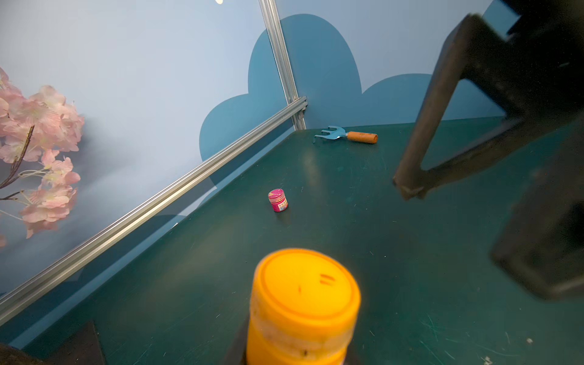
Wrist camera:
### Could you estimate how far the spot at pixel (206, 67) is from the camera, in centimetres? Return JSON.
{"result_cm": 51.8}

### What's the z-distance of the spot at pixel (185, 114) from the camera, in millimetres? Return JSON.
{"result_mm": 507}

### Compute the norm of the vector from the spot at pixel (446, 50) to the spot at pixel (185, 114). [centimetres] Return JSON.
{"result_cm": 54.2}

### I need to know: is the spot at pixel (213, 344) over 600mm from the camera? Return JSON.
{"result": false}

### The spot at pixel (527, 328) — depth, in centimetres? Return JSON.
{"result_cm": 17.9}

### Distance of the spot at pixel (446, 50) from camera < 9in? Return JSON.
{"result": true}

